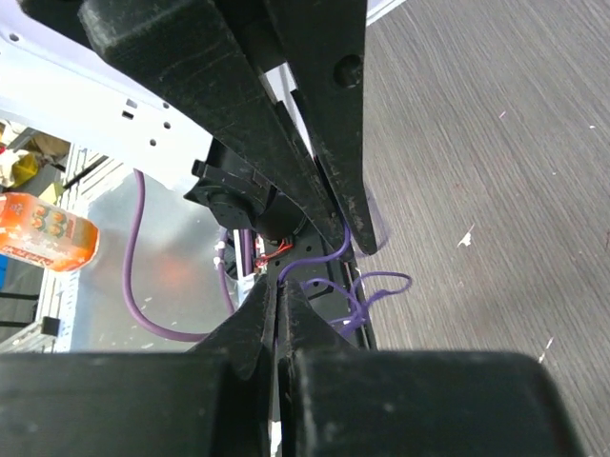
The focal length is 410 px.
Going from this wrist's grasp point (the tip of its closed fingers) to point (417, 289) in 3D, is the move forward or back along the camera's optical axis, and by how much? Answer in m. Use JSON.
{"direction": "forward", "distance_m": 0.208}

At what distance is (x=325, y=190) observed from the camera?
131 mm

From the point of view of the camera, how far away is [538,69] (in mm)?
375

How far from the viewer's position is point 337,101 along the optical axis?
0.346 ft

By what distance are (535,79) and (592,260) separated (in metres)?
0.172

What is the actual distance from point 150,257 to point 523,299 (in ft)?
1.559

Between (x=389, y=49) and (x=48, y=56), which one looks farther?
(x=389, y=49)

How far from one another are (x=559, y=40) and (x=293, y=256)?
0.313m

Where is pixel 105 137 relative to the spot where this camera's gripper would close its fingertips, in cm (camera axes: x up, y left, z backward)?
(8.8, 13.9, -15.2)

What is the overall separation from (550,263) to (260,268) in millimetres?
273

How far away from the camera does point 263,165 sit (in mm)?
116

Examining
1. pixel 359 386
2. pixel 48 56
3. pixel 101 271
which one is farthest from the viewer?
pixel 101 271

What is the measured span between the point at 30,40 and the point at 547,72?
0.414 metres

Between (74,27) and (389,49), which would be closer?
(74,27)

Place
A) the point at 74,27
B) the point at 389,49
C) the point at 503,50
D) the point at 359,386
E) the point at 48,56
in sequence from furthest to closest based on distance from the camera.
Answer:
the point at 389,49, the point at 503,50, the point at 48,56, the point at 74,27, the point at 359,386

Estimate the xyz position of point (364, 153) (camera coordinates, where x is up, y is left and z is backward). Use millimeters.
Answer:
(80, -63, -446)

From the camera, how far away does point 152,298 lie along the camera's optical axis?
54.9cm

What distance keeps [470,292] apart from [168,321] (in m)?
0.361

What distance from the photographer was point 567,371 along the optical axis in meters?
0.279

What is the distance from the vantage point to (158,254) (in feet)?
1.895

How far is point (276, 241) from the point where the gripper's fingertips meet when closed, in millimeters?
294

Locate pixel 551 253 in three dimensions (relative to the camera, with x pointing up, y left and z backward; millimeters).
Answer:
(-19, -182, -312)

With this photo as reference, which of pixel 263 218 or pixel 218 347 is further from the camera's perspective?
pixel 263 218

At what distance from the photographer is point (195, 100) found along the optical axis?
88mm

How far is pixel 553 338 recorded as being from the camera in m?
0.291

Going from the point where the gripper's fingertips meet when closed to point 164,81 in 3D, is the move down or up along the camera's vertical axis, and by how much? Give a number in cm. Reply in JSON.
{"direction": "up", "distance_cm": 4.9}

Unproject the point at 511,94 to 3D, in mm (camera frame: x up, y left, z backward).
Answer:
(120, -185, -379)
